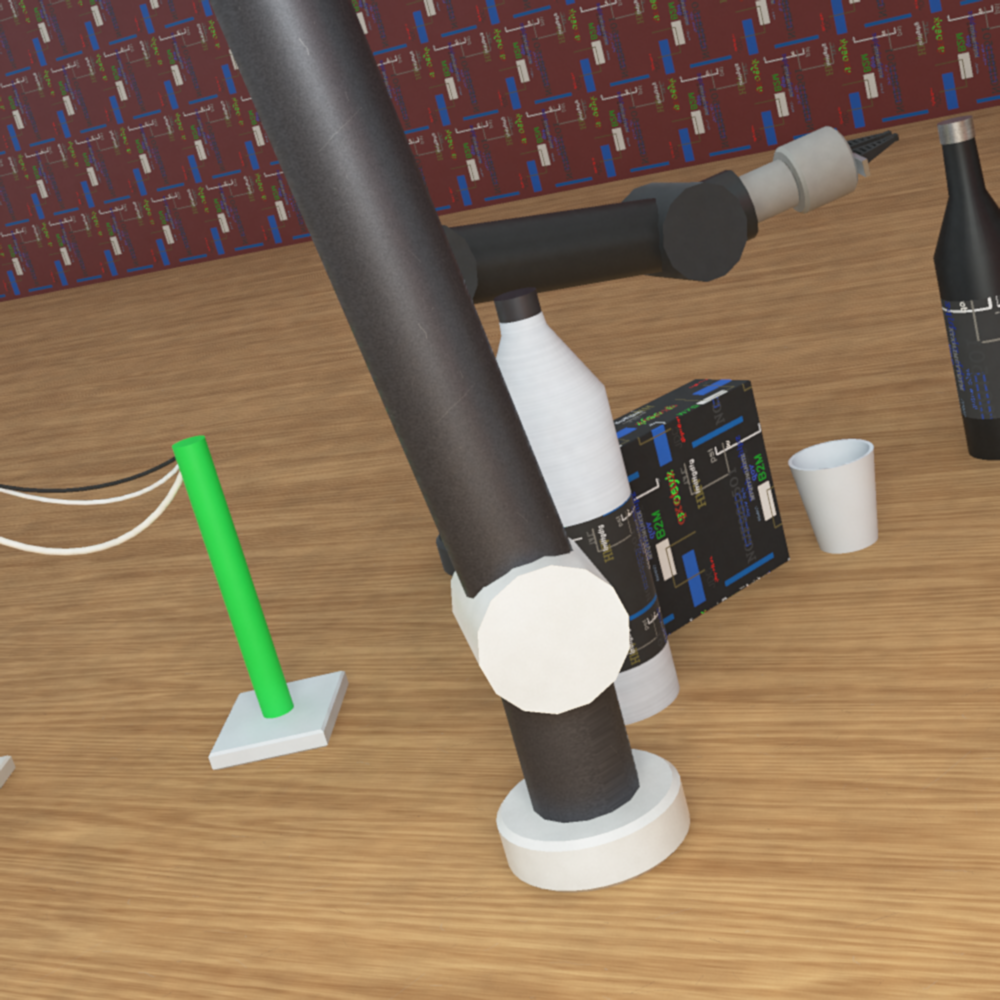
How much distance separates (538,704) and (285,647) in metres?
0.594

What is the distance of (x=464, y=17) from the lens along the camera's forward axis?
396.7 centimetres

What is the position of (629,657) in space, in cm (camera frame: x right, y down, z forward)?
(9.1, 11.1, 112.0)

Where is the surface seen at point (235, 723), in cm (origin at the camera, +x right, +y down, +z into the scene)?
(-21.3, 18.0, 128.2)

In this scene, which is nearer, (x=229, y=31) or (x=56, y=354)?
(x=229, y=31)

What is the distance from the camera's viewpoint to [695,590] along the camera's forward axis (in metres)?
1.274

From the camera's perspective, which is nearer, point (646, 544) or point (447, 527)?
point (447, 527)

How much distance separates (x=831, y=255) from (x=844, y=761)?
5.162 feet

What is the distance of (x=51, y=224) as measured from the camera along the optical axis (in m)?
4.862

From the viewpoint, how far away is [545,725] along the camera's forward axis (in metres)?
0.932

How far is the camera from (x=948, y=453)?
1.486 metres

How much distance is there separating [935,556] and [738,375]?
69.8 centimetres

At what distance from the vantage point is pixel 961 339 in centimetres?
141.3

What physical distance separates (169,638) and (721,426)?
2.010ft

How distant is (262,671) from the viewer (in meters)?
1.259

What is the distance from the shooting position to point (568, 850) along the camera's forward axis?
0.930 metres

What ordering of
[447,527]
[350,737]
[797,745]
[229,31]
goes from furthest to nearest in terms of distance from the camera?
[350,737] → [797,745] → [447,527] → [229,31]

